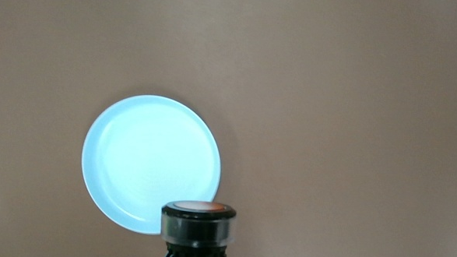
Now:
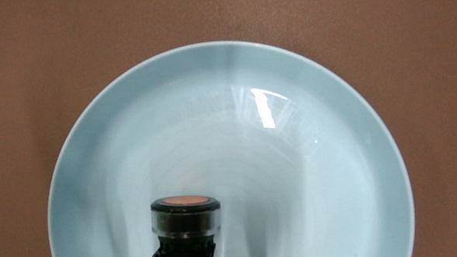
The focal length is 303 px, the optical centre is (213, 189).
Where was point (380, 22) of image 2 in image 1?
[194, 75]
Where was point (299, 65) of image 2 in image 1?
[164, 100]
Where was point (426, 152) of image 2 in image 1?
[224, 121]
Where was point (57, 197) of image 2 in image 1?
[85, 167]
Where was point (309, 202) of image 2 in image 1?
[184, 150]
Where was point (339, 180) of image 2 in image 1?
[192, 139]
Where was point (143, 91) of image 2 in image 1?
[110, 119]
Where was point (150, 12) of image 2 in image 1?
[106, 87]
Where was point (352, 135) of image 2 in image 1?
[192, 121]
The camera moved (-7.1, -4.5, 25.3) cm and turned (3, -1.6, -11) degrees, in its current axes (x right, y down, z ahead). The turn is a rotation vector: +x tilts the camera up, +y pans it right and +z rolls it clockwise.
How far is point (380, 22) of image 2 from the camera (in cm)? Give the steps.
In image 1: (194, 75)
Lens distortion: small
Without the rotation = (194, 75) rotated by (-3, 1.6, 11) degrees = (223, 92)
Parallax in x = 223 − 380 = -157 px
Pixels from centre = 223 − 213 = 10 px
Depth = (focal length × move right − pixels from centre × move ahead) ÷ parallax = (303 × (-7.1) − 10 × 25.3) ÷ (-157) = (-2151.3 − 253) ÷ (-157) = -2404.3 ÷ (-157) = 15.3 cm
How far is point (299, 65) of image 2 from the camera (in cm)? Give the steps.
In image 1: (164, 100)
Lens distortion: small
Without the rotation = (164, 100) rotated by (-3, 1.6, 11) degrees = (189, 110)
Parallax in x = 189 − 299 = -110 px
Pixels from centre = 189 − 213 = -24 px
Depth = (focal length × move right − pixels from centre × move ahead) ÷ parallax = (303 × (-7.1) − (-24) × 25.3) ÷ (-110) = (-2151.3 − (-607.2)) ÷ (-110) = -1544.1 ÷ (-110) = 14.0 cm
